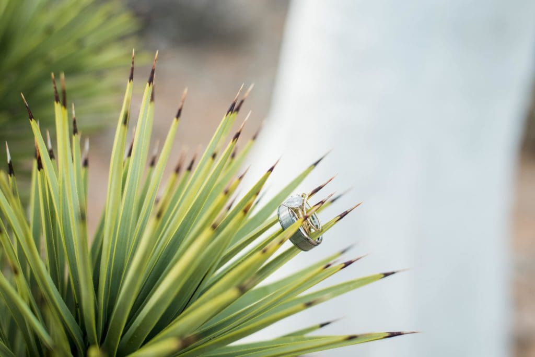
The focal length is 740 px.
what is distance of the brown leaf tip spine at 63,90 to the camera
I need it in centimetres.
About 27 centimetres
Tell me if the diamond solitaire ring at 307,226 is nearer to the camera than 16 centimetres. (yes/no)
No
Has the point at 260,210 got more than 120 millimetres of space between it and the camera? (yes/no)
Yes
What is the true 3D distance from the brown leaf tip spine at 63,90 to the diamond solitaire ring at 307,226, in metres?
About 0.10 metres
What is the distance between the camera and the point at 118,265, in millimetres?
About 272 millimetres
